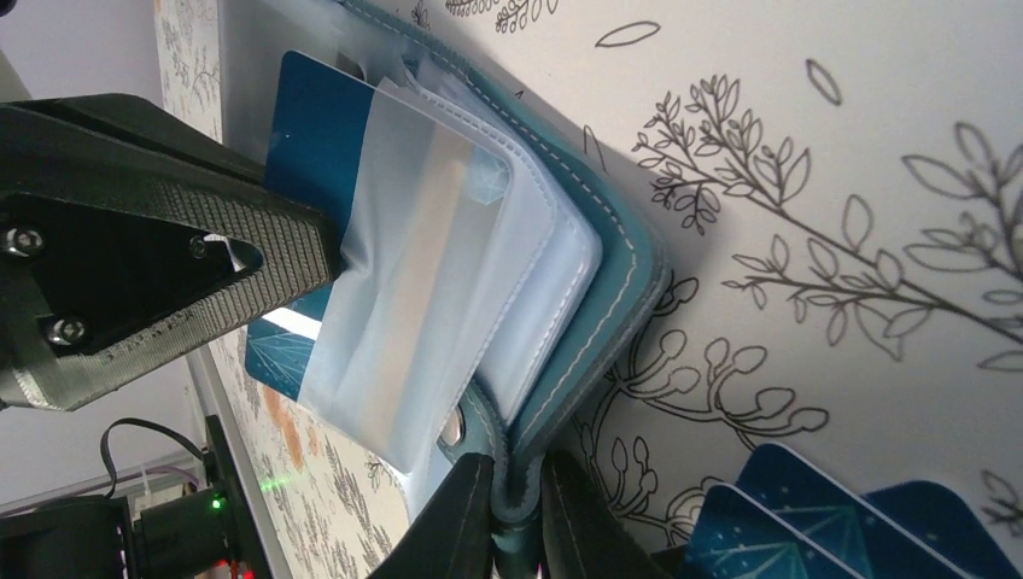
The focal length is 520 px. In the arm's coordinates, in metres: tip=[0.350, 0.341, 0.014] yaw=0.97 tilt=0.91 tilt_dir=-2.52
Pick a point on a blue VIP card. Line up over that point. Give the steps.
Blue VIP card: at (783, 481)
Spot straight below the gripper: (550, 467)
Gap right in the picture ≈ 0.044 m
Gap up in the picture ≈ 0.016 m, after correcting for the viewing angle (in raw pixels, the point is below the landing spot)
Picture right, in the arm's axes = (cos(yaw), sin(yaw)) = (cos(0.97), sin(0.97)) = (0.565, 0.825)
Picture up, in the arm's axes = (-sin(yaw), cos(yaw)) = (-0.825, 0.565)
Move = gap right · picture right + gap up · picture up = 0.044 · (0.565, 0.825) + 0.016 · (-0.825, 0.565) = (0.012, 0.045) m
New position = tip + move = (0.350, 0.341) + (0.012, 0.045) = (0.362, 0.386) m
Length of the move = √(0.012² + 0.045²) = 0.047 m
Lined up already (within 0.02 m)? 0.047 ≥ 0.02, so no
